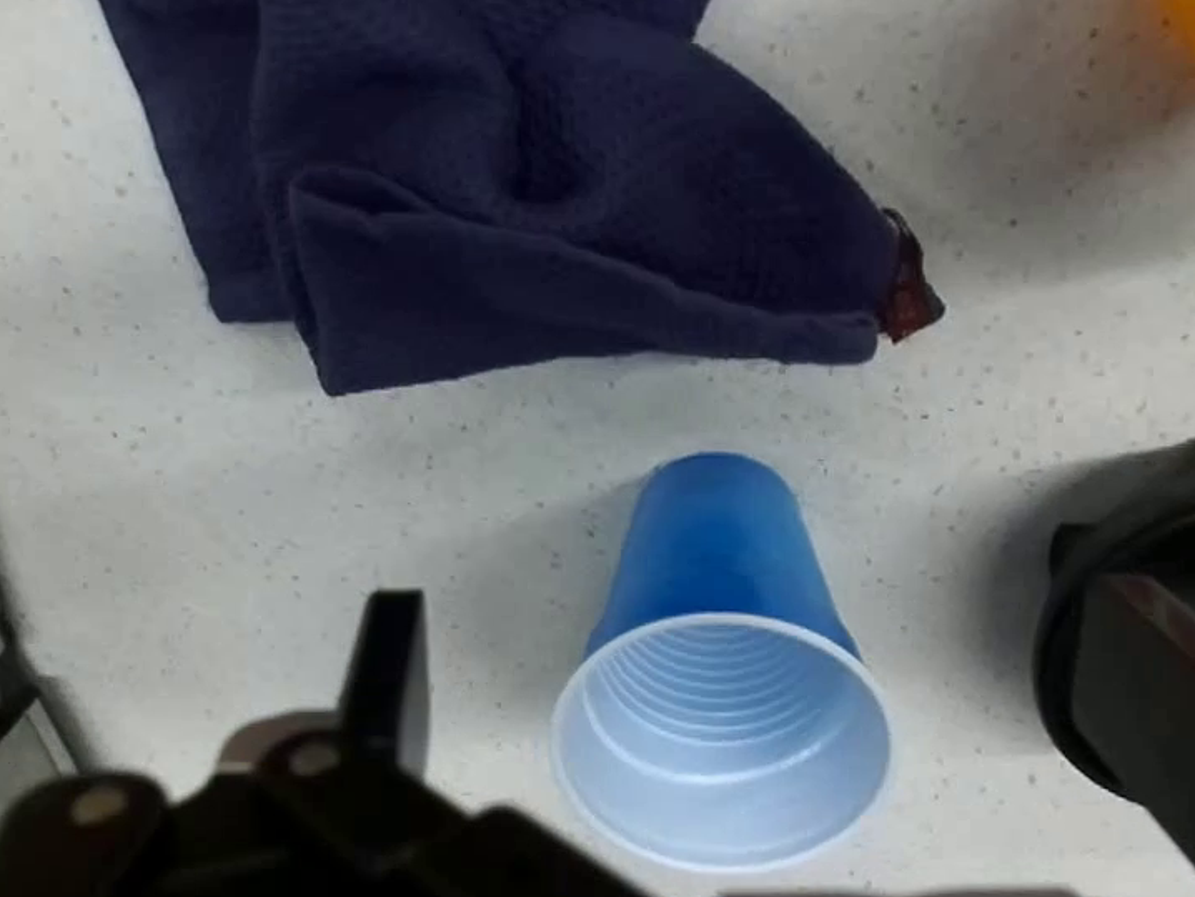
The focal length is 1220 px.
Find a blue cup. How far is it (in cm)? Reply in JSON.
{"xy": [718, 723], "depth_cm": 36.0}
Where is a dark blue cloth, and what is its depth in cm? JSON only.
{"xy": [495, 187], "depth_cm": 33.4}
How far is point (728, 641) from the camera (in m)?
0.365
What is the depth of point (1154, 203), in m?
0.352
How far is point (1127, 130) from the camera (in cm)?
34.4
